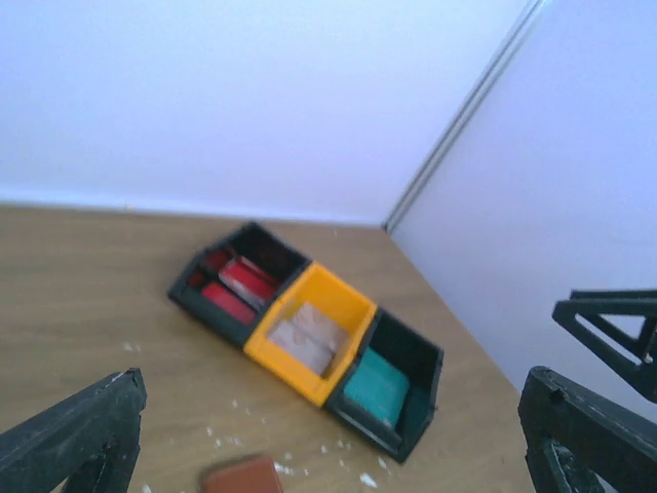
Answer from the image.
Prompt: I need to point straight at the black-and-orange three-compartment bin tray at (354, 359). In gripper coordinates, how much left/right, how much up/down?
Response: 1.3in to the right / 10.7in down

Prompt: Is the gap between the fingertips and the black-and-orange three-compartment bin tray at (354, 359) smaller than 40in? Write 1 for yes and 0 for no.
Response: 1

